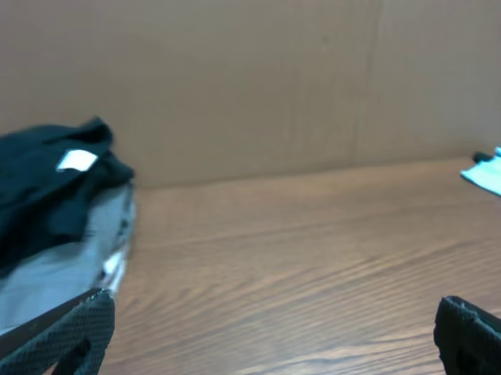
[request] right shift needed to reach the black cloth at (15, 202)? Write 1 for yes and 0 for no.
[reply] 0
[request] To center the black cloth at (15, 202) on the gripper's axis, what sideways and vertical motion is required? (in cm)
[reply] left 25.5 centimetres, then down 8.4 centimetres
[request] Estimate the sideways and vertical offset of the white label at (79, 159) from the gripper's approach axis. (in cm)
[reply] left 21.3 centimetres, then down 6.0 centimetres
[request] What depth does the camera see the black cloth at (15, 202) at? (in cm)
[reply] around 32.7 centimetres
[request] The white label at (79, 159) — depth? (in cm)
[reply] around 36.5 centimetres
